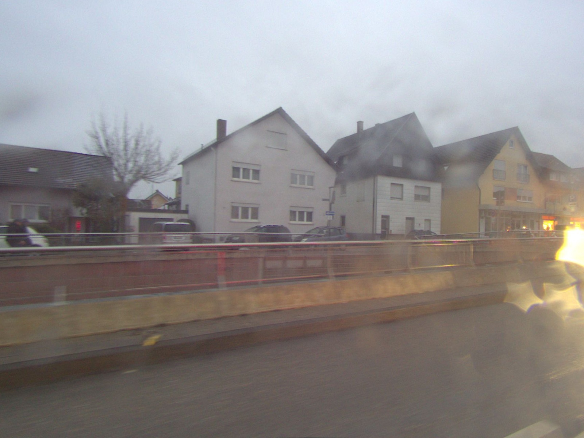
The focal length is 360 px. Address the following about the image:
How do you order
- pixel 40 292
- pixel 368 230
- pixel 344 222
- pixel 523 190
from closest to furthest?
pixel 40 292 → pixel 368 230 → pixel 344 222 → pixel 523 190

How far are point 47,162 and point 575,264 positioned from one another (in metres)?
35.6

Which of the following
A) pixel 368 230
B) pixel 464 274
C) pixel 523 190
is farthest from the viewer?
pixel 523 190

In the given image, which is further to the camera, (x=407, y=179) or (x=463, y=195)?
(x=463, y=195)

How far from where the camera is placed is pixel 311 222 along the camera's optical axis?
2901 cm

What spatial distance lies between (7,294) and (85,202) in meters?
18.3

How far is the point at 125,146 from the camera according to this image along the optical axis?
14877 mm

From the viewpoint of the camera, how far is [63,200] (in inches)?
1161

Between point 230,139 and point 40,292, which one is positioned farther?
point 230,139

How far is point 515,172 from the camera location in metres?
41.0

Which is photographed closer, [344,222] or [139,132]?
[139,132]

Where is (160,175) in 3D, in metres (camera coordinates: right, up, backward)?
(-5.48, 1.75, -15.32)

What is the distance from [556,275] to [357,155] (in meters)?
28.7

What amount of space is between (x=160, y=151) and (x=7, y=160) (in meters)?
22.2

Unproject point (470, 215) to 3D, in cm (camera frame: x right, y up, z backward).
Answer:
(1945, 40, -3817)

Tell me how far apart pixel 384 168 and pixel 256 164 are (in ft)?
43.9

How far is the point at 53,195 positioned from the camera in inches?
1151

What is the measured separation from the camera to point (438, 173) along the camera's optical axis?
36723 mm

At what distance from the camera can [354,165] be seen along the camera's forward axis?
117ft

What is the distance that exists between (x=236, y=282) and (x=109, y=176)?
252 inches

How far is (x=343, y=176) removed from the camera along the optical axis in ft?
125

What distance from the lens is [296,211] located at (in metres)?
28.5

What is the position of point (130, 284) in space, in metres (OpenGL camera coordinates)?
(-5.44, -2.14, -12.49)
